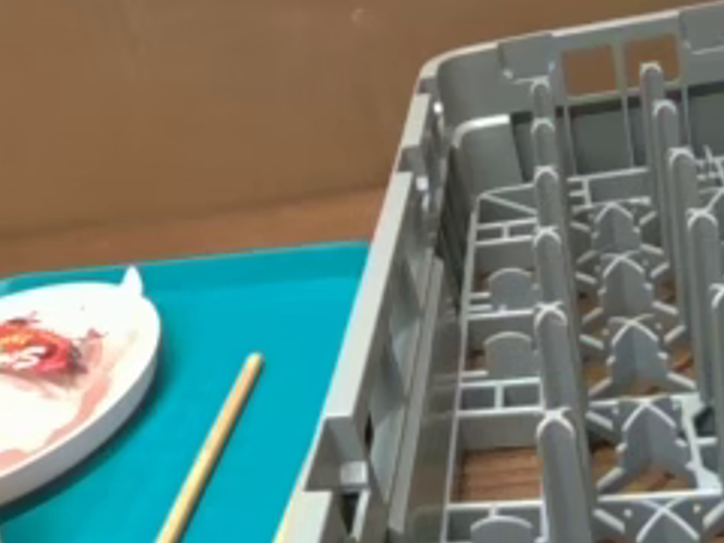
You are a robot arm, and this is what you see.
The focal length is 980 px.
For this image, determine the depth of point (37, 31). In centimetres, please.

Approx. 65 centimetres.

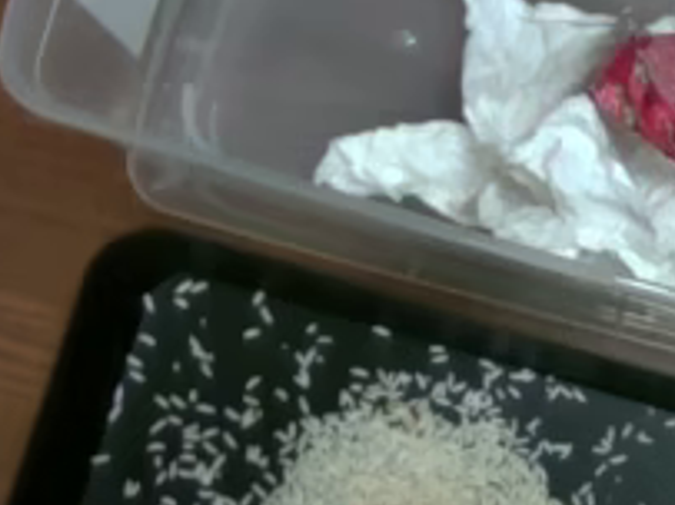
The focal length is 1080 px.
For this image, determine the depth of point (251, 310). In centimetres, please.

Approx. 45 centimetres.

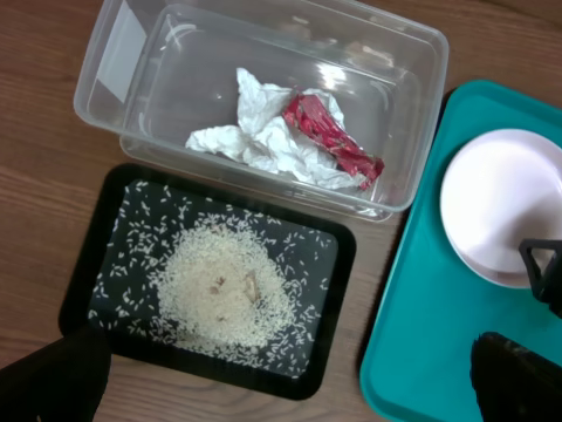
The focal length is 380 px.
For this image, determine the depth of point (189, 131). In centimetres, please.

Approx. 44 centimetres.

